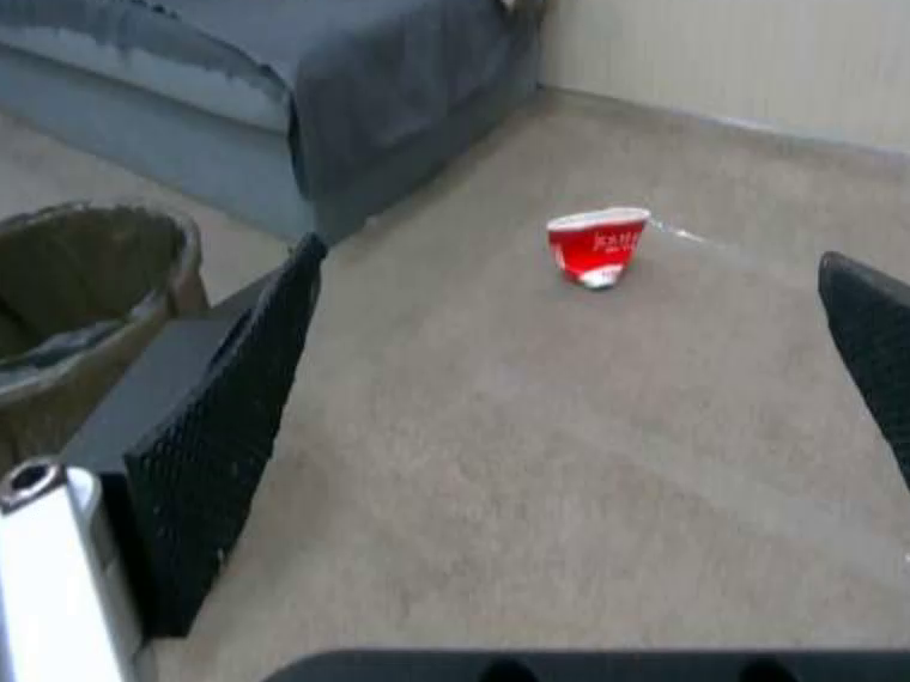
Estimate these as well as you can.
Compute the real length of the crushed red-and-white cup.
5 in
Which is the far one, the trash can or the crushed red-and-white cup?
the crushed red-and-white cup
